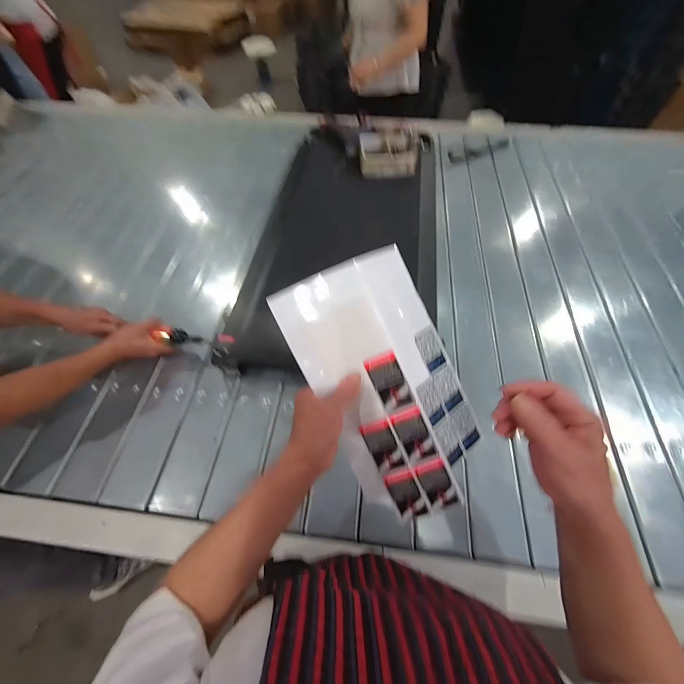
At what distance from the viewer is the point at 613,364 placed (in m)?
0.721

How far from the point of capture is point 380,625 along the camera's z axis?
391 millimetres

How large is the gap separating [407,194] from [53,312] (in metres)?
1.029

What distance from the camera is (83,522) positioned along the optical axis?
56.7 centimetres

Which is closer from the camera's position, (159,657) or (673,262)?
(159,657)

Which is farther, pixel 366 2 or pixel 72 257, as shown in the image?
pixel 366 2

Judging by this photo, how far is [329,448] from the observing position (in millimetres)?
314

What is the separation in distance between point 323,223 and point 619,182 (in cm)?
116.1

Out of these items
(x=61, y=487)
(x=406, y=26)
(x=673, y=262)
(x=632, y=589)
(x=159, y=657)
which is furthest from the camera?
(x=406, y=26)

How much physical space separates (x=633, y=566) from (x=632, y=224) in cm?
125.1

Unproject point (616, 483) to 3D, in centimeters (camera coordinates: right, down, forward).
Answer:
(54.8, 28.3, 60.9)

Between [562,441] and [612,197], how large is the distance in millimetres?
1326

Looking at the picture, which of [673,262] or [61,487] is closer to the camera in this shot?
[61,487]

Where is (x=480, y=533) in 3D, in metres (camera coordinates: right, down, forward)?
(0.249, 0.346, 0.550)

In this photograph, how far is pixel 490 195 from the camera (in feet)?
3.575

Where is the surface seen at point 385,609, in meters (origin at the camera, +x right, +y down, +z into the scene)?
(0.056, 0.348, 0.398)

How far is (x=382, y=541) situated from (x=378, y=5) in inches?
77.17

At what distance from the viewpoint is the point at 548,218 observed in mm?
1062

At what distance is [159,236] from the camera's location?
1.075m

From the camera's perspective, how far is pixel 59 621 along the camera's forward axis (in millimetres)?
1060

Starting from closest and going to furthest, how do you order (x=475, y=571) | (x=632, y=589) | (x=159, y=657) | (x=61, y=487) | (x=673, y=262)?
(x=159, y=657)
(x=632, y=589)
(x=475, y=571)
(x=61, y=487)
(x=673, y=262)

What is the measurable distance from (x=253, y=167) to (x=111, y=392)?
1131 mm

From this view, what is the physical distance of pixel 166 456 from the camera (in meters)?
0.630
